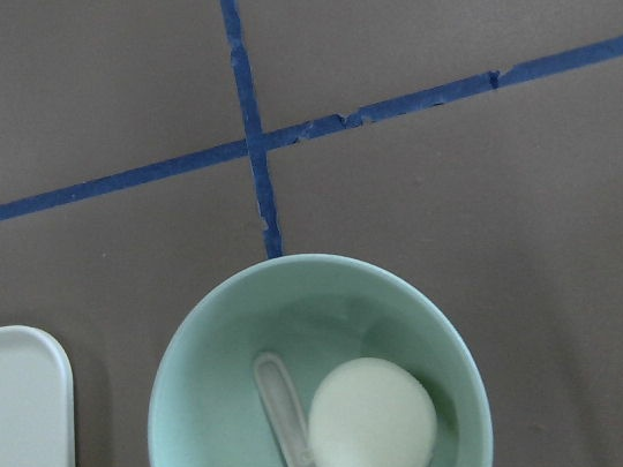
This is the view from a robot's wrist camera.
The depth of the surface at [27, 256] is 32 centimetres.
The depth of the surface at [109, 277] is 30 centimetres.
The depth of the surface at [513, 132] is 26 centimetres.
The depth of the surface at [407, 334] is 23 centimetres.
The depth of the surface at [22, 307] is 31 centimetres.
The depth of the surface at [435, 176] is 27 centimetres.
The range from the camera to the surface at [129, 453] is 29 centimetres.
